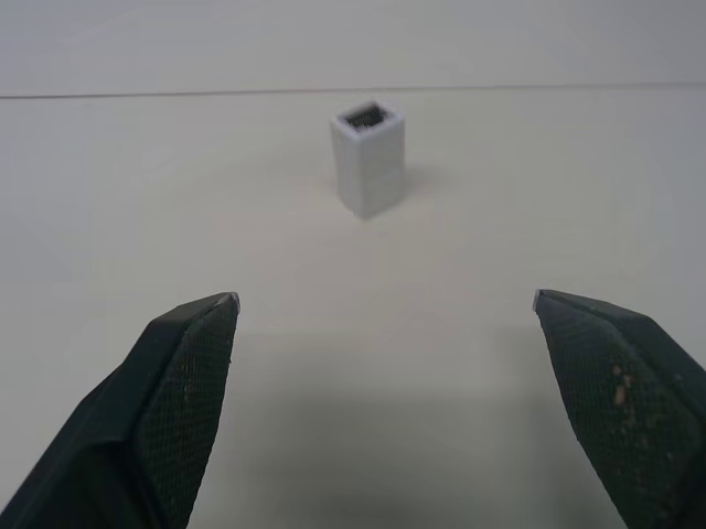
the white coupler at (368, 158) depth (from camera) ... 0.148 metres
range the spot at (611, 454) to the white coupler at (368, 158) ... 0.110 metres
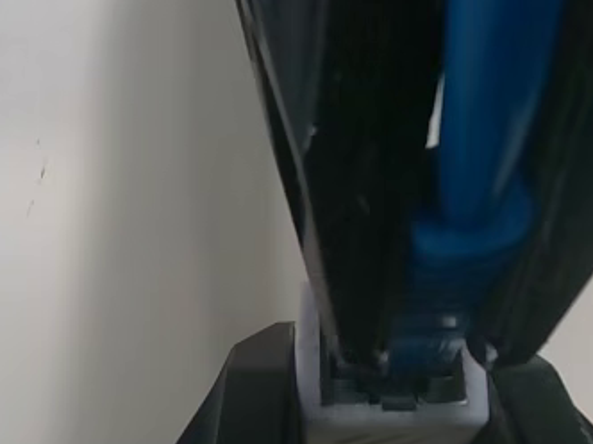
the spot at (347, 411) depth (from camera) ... 0.073 metres
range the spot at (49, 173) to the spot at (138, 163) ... 0.017 metres
